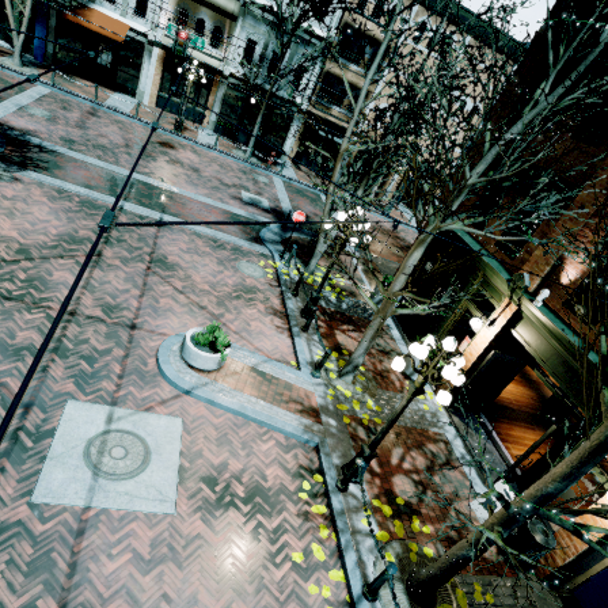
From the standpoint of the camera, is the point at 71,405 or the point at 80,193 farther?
the point at 80,193

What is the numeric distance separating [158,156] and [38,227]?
1010 cm

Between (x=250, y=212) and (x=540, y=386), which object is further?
(x=250, y=212)

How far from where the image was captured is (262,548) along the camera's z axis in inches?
266

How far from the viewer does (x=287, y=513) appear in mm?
7492

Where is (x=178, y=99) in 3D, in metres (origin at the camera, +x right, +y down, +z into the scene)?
(-7.76, -12.43, 27.98)

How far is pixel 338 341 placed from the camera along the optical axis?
13.2 m

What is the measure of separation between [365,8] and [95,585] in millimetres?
30804

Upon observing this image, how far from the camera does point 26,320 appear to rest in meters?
8.87

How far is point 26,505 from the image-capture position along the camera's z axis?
19.3 ft

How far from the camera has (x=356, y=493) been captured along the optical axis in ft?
27.4

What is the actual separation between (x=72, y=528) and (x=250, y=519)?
273 centimetres

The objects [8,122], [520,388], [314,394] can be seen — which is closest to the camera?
[314,394]

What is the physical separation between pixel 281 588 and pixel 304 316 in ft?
26.4

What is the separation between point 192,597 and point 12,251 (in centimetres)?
908

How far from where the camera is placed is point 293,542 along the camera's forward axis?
7.07m

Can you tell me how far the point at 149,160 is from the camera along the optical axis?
65.4 feet

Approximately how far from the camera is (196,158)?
75.9 feet

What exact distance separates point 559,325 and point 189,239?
11.3 meters

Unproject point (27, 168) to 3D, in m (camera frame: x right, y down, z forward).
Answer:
(-8.98, -4.31, 14.47)

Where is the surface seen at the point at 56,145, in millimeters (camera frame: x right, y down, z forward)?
(-9403, -5903, 16983)

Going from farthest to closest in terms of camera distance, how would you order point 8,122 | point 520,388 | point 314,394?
point 8,122, point 520,388, point 314,394

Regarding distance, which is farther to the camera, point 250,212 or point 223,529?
point 250,212
